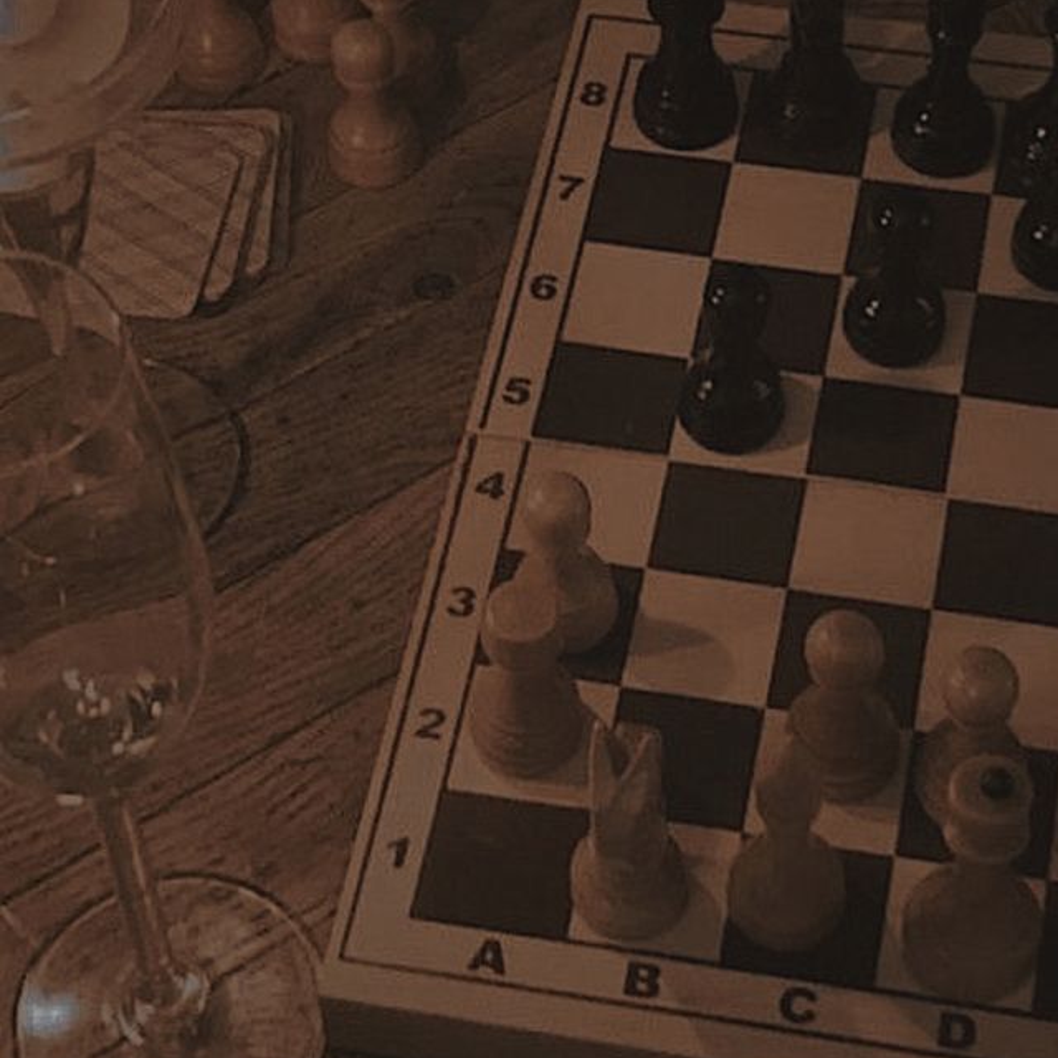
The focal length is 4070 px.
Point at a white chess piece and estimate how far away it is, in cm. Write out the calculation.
Location: (787, 862)
Edge pixels: (784, 948), (792, 736)
Size in pixels = sqrt((792 - 784)^2 + (948 - 736)^2) = 212 px
True size ≈ 4.5 cm
Depth = focal length * true size / size in pixels = 4070 * 4.5 / 212 = 86.4 cm
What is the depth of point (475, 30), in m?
1.079
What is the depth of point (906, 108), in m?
1.014
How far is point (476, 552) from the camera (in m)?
0.948
